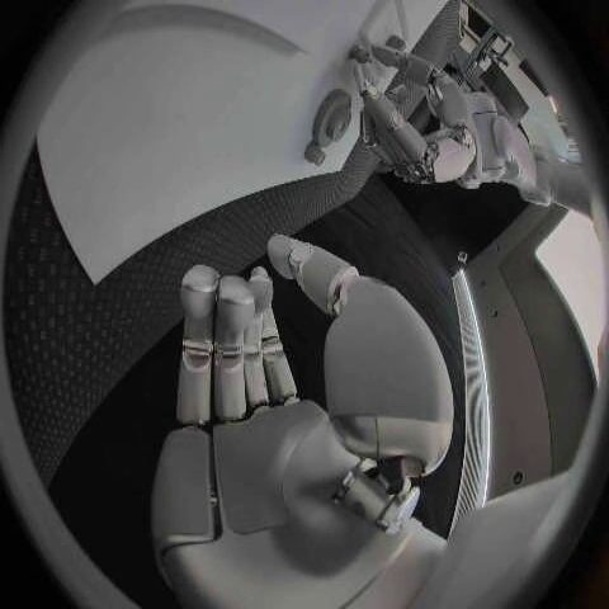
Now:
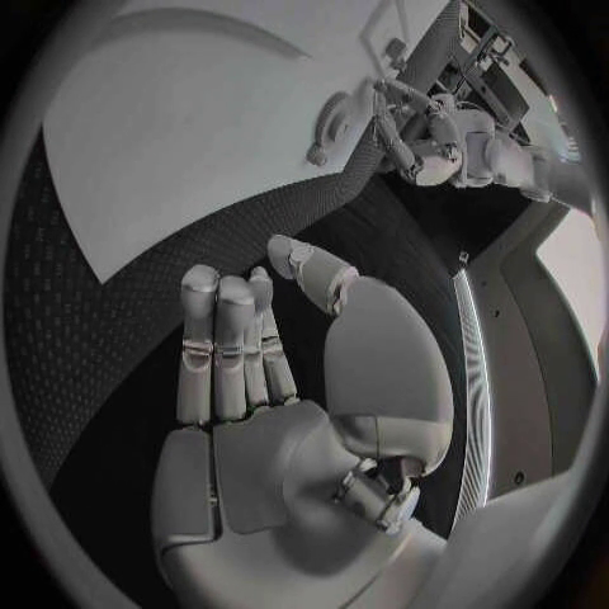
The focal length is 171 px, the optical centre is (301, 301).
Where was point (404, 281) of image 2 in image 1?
[403, 281]
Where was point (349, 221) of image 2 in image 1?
[348, 221]
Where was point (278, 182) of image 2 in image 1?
[275, 180]
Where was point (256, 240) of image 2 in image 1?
[254, 239]
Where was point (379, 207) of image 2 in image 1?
[379, 207]
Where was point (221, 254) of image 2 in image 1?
[217, 253]
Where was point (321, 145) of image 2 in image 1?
[319, 143]
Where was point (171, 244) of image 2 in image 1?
[166, 243]
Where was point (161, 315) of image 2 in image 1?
[157, 315]
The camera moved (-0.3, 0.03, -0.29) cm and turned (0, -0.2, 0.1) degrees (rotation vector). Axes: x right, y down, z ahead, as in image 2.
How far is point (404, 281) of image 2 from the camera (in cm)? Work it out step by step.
Same point in image 1: (403, 281)
Lens distortion: too large to triangulate
Depth by eye: about 136.6 cm
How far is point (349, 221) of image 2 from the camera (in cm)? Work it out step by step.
Same point in image 1: (348, 221)
Lens distortion: too large to triangulate
Depth by eye: about 149.0 cm
